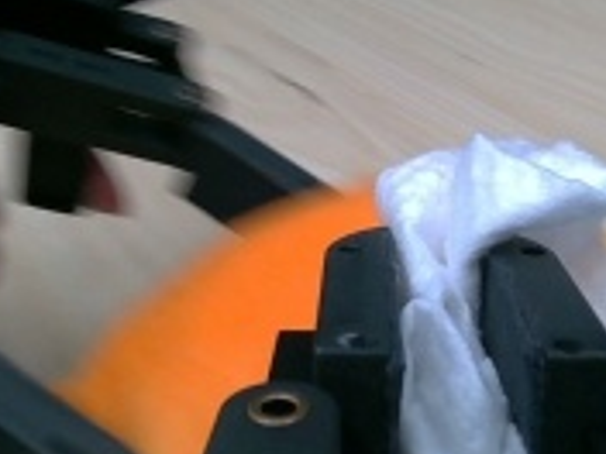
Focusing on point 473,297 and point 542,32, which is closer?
point 473,297

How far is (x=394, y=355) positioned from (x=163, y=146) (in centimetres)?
11.2

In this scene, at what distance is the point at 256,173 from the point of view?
168 mm

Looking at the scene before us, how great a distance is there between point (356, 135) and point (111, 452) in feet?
0.869

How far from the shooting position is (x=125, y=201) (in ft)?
1.113

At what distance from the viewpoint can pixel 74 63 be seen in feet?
0.553

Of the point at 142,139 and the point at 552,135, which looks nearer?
the point at 142,139

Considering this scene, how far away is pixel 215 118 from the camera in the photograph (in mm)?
174

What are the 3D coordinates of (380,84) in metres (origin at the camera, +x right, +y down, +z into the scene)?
(0.040, -0.073, 0.382)

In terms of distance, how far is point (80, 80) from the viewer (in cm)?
16.5

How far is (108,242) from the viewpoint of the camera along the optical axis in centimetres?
31.8

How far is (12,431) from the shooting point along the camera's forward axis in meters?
0.113

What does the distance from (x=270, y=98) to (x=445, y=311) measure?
310 mm

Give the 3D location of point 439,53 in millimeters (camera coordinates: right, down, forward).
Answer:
(74, -93, 398)

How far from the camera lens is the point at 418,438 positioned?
0.264 ft

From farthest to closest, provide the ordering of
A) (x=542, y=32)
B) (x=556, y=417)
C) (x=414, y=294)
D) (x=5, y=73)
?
(x=542, y=32)
(x=5, y=73)
(x=414, y=294)
(x=556, y=417)

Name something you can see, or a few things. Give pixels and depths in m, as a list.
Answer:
- tissue [525, 197]: 0.092 m
- plush toy [215, 321]: 0.111 m

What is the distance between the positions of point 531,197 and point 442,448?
3.3 centimetres
